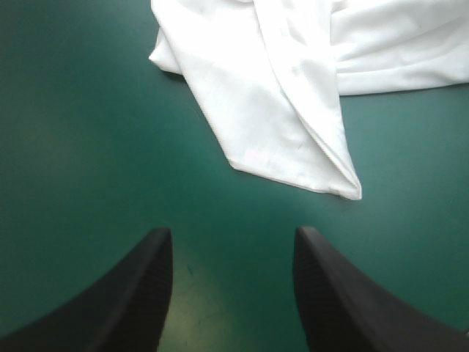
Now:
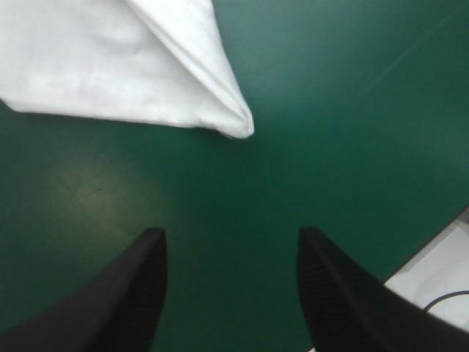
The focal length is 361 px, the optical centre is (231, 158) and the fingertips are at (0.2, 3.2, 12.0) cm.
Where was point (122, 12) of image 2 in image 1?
[297, 127]
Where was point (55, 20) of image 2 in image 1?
[264, 127]
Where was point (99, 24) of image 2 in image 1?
[284, 131]
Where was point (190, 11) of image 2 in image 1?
[332, 129]
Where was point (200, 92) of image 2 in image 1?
[331, 172]
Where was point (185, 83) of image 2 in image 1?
[323, 167]
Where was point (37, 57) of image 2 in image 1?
[252, 143]
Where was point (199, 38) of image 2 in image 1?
[336, 142]
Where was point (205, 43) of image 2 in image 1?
[339, 145]
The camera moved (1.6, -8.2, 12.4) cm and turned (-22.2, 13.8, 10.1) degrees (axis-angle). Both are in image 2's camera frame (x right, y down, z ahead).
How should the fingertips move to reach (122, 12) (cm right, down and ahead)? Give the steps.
In image 1: (297, 127)
Lens distortion: small
With the camera's turn undone = (297, 127) rotated by (22.2, -13.8, -10.1) degrees = (191, -30)
Parallax in x = 191 - 122 = 69 px
Pixels from centre = 191 - 231 = -40 px
Depth = (focal length * move right - pixels from centre * move ahead) / parallax = (361 * 1.6 - (-40) * 12.4) / 69 = (577.6 - (-496)) / 69 = 1073.6 / 69 = 15.6 cm
Right of the camera = (x - centre x) * depth / focal length = (122 - 231) * 15.6 / 361 = -4.7 cm
Down from the camera = (y - centre y) * depth / focal length = (12 - 158) * 15.6 / 361 = -6.3 cm
From the fingertips = (right, down, depth) - fingertips = (-4.7, -6.3, 15.6) - (0.2, 3.2, 12.0) = (-4.9, -9.5, 3.6) cm
If I closed now, would that point be between the fingertips? no
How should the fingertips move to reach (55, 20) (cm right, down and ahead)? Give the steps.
In image 1: (264, 127)
Lens distortion: small
With the camera's turn undone = (264, 127) rotated by (22.2, -13.8, -10.1) degrees = (154, -26)
Parallax in x = 154 - 55 = 99 px
Pixels from centre = 154 - 231 = -77 px
Depth = (focal length * move right - pixels from centre * move ahead) / parallax = (361 * 1.6 - (-77) * 12.4) / 99 = (577.6 - (-954.8)) / 99 = 1532.4 / 99 = 15.5 cm
Right of the camera = (x - centre x) * depth / focal length = (55 - 231) * 15.5 / 361 = -7.6 cm
Down from the camera = (y - centre y) * depth / focal length = (20 - 158) * 15.5 / 361 = -5.9 cm
From the fingertips = (right, down, depth) - fingertips = (-7.6, -5.9, 15.5) - (0.2, 3.2, 12.0) = (-7.8, -9.1, 3.5) cm
If I closed now, would that point be between the fingertips? no
